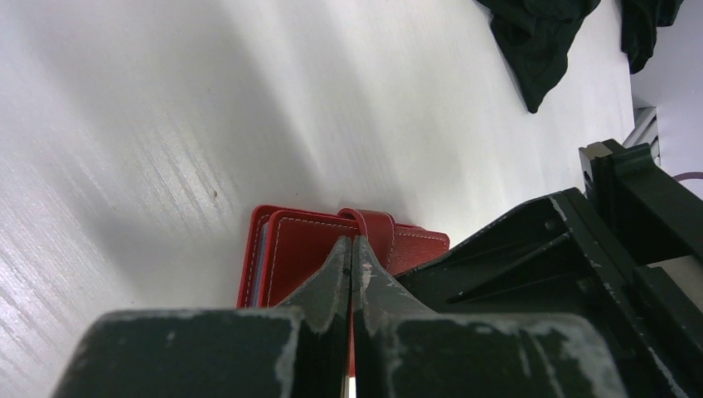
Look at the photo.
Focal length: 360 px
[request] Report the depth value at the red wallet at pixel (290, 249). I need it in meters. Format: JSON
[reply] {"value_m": 0.136}
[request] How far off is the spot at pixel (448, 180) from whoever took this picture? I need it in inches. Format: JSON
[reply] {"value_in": 8.8}
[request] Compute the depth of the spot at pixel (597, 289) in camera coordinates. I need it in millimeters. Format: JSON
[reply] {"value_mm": 101}
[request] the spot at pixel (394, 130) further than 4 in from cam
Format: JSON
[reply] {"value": true}
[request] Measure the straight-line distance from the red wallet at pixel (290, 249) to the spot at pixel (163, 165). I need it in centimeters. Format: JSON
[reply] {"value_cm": 5.4}
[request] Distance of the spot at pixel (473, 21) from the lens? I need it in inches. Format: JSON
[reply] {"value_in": 9.0}
